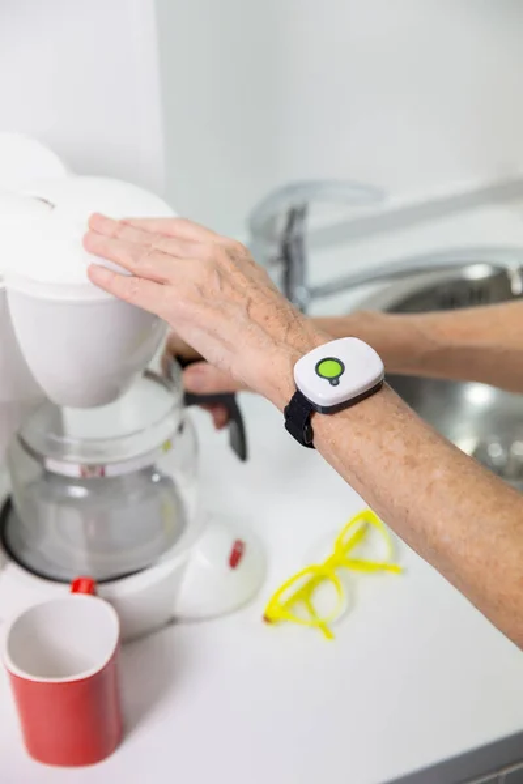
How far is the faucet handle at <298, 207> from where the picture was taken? Roughly 156.1 cm from the viewpoint.
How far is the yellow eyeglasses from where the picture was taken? Roughly 134.1 cm from the viewpoint.
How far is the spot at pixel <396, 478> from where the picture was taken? Roughly 106.0 cm from the viewpoint.
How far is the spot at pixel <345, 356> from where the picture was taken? Roughly 110.4 cm from the viewpoint.
